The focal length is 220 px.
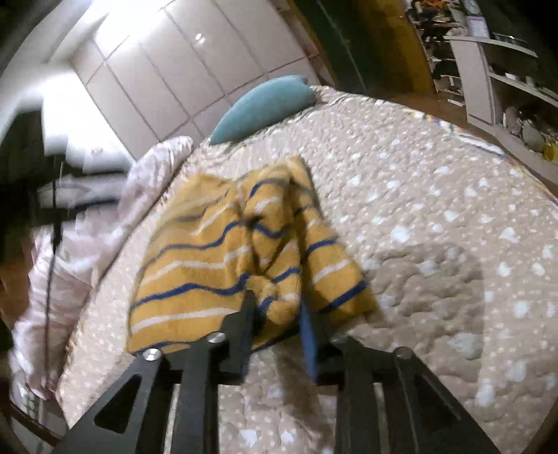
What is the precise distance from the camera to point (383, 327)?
0.351ft

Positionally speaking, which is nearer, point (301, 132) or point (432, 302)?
point (432, 302)

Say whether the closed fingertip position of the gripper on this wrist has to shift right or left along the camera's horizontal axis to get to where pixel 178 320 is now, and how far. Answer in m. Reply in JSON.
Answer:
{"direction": "left", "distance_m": 0.070}

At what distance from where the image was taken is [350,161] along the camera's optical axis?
0.809ft

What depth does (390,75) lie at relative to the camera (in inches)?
75.48

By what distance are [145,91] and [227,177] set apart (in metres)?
2.09

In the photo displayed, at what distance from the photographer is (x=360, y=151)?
25.2 cm

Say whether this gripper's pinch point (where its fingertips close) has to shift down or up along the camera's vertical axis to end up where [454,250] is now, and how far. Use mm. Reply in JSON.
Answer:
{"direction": "up", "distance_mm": 30}

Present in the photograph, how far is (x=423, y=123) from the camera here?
22.6cm

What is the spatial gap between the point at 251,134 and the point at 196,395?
2.435 ft

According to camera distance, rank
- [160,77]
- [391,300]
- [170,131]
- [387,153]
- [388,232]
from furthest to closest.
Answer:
[170,131] > [160,77] > [387,153] > [388,232] > [391,300]

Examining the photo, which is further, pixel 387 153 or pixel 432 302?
pixel 387 153

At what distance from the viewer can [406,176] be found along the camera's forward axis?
0.18 metres

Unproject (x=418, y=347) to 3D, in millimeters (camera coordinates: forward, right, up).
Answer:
(87, 78, -58)

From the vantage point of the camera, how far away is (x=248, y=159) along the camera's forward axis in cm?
46.8

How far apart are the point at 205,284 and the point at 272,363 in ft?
0.24

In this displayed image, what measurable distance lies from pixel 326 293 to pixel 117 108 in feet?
8.73

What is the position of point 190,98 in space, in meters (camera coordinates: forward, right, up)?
(1.636, -0.829, 1.379)

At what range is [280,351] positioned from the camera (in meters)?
0.13

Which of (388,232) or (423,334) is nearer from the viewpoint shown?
(423,334)

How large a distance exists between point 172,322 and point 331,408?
0.12 meters

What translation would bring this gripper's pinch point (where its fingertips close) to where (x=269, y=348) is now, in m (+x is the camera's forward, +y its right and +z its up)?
(0.008, -0.005, -0.039)

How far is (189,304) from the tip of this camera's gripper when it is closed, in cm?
6.3

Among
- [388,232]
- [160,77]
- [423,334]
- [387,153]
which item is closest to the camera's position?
[423,334]

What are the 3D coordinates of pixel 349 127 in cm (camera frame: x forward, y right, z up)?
(32.8, 13.0, 20.0)

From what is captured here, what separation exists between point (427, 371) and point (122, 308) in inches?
16.83

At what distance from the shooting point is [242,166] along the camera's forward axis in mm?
452
